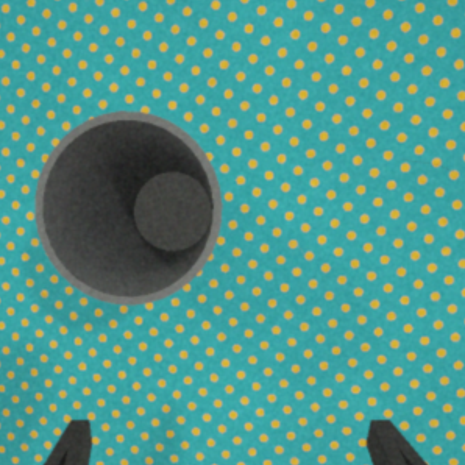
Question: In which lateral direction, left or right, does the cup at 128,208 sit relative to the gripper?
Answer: left

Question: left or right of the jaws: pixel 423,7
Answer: right

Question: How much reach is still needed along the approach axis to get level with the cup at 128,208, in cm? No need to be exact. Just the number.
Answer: 18

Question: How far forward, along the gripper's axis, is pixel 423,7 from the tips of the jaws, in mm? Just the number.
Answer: 207

